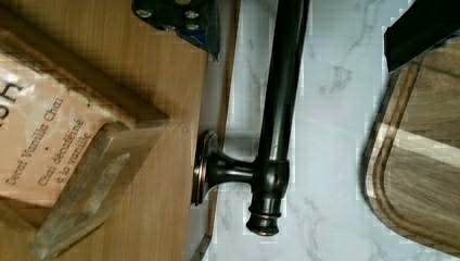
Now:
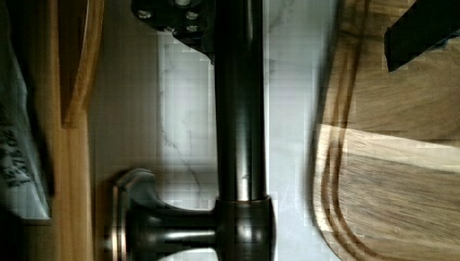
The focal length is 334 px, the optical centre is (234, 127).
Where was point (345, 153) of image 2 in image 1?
[394, 146]
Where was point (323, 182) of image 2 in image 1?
[375, 163]
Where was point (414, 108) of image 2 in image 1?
[450, 121]
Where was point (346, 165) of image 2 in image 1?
[393, 154]
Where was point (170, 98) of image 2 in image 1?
hidden
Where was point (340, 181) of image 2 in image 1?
[387, 164]
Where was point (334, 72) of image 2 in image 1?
[396, 87]
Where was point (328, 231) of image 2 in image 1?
[372, 196]
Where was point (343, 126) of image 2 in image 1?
[396, 127]
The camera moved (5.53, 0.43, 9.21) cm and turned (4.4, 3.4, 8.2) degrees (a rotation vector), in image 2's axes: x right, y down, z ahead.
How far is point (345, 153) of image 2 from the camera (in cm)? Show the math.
In image 1: (394, 146)
Lens distortion: small
Corrected for the turn = (394, 146) rotated by (-4.4, -3.4, -8.2) degrees = (374, 150)
Parallax in x = 374 - 345 = 29 px
Pixels from centre = 374 - 234 = 140 px
Depth = (focal length · move right - pixels from centre · move ahead) / parallax = (334 · 5.53 - 140 · 9.21) / 29 = (1847.02 - 1289.4) / 29 = 557.62 / 29 = 19.2 cm
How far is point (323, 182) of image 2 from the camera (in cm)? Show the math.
In image 1: (375, 163)
Lens distortion: small
Corrected for the turn = (375, 163) rotated by (-4.4, -3.4, -8.2) degrees = (359, 169)
Parallax in x = 359 - 323 = 36 px
Pixels from centre = 359 - 234 = 125 px
Depth = (focal length · move right - pixels from centre · move ahead) / parallax = (334 · 5.53 - 125 · 9.21) / 36 = (1847.02 - 1151.25) / 36 = 695.77 / 36 = 19.3 cm
